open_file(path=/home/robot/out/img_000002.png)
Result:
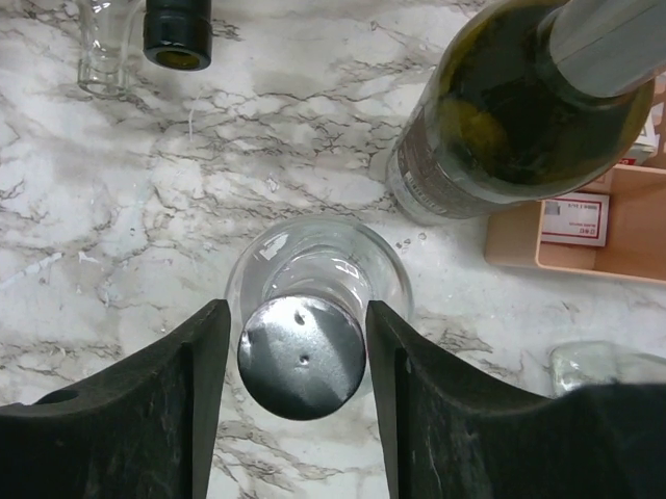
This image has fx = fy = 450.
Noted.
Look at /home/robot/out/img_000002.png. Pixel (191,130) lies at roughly 34.8 centimeters from the camera.
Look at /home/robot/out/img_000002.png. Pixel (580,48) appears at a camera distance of 11.5 centimeters.
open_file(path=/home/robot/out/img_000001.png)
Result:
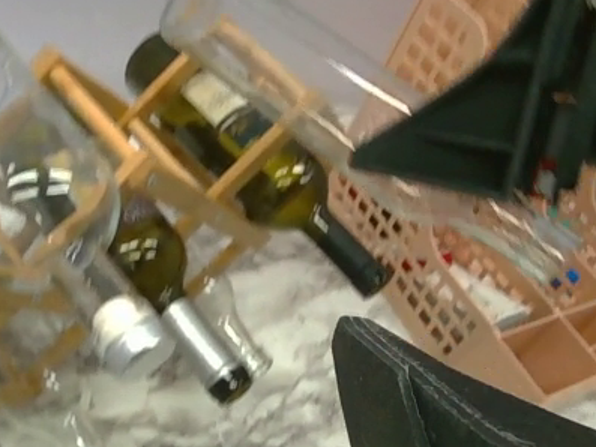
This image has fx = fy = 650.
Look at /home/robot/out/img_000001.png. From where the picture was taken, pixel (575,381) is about 63.4 centimeters away.
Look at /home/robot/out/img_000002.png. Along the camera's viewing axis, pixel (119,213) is 34.8 centimeters out.
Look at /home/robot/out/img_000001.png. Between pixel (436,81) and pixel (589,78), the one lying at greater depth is pixel (436,81).
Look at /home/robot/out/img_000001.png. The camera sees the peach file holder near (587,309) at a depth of 67.8 centimeters.
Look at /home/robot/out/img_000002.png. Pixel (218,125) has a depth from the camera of 34.8 centimeters.
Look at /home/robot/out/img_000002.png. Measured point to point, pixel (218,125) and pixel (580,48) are 28.2 centimeters apart.
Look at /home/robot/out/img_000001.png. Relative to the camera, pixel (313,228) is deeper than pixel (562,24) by 22.1 centimeters.
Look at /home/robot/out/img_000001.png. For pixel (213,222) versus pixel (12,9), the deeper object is pixel (12,9).
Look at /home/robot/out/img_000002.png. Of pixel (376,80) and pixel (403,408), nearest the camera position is pixel (403,408).
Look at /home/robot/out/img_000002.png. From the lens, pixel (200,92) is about 34.8 centimeters away.
